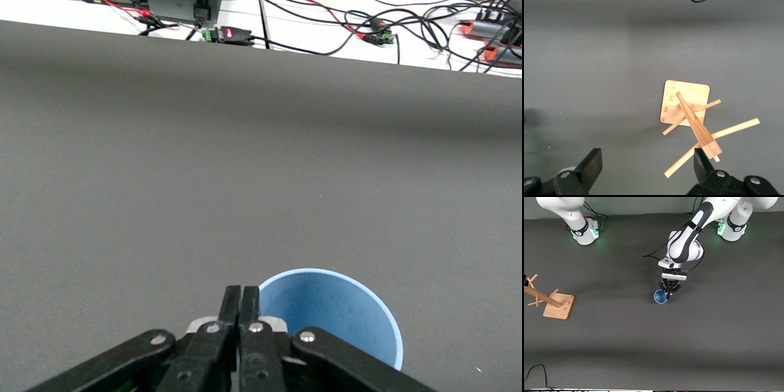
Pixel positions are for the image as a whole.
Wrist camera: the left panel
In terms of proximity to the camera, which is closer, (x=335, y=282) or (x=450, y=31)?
(x=335, y=282)

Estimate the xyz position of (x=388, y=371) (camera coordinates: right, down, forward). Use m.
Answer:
(0.037, 0.051, 0.093)

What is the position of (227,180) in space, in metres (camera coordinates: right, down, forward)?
(-0.039, -0.021, 0.348)

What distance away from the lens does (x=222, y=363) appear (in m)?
0.109

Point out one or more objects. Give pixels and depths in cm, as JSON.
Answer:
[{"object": "cup", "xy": [338, 311], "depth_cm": 17.2}]

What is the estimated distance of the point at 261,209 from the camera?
33.0 cm

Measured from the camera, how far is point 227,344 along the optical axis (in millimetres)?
118

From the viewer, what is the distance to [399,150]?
42.1 cm

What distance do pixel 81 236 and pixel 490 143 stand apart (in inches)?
21.35

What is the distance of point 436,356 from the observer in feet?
0.867

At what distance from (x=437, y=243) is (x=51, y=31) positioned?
0.599m

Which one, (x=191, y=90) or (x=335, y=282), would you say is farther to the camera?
(x=191, y=90)

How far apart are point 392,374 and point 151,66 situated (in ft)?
1.573

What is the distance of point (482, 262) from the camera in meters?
0.330

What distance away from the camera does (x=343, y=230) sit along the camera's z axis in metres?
0.330

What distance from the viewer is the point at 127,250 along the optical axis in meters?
0.282

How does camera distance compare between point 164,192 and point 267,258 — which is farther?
point 164,192

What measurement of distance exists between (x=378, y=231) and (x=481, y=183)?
183mm
